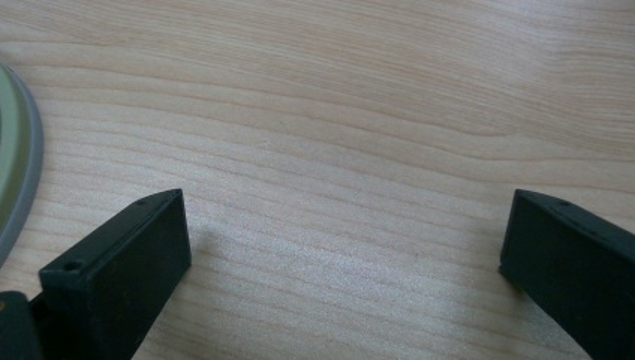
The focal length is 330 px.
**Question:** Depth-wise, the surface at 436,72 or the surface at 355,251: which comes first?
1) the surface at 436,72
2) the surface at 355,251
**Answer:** 2) the surface at 355,251

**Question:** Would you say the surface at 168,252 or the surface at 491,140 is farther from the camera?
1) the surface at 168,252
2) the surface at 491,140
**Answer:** 2) the surface at 491,140

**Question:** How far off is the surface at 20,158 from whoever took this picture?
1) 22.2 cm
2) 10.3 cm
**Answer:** 2) 10.3 cm

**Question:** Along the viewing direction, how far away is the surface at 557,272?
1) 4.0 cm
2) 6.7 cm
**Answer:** 2) 6.7 cm

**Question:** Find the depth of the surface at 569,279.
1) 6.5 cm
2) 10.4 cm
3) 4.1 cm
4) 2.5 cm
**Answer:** 1) 6.5 cm

